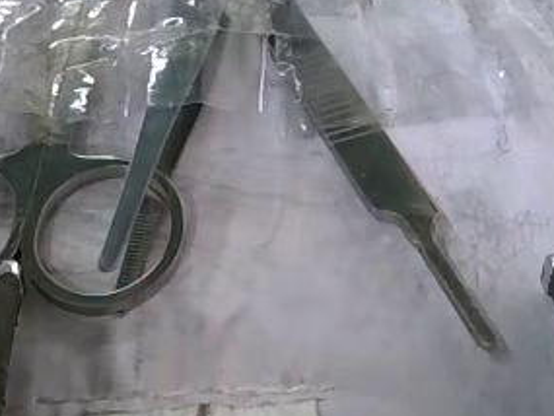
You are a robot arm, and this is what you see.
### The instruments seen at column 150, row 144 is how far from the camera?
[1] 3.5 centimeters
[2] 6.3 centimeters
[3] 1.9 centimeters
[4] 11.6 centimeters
4

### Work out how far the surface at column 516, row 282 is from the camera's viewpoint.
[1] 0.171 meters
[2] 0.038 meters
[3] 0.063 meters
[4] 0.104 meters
4

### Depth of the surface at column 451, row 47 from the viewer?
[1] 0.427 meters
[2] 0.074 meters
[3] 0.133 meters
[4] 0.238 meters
3

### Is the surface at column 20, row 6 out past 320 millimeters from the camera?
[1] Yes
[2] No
2

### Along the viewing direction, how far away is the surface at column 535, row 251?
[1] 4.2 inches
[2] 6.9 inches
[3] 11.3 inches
1

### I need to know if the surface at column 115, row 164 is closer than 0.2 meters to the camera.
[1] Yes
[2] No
1

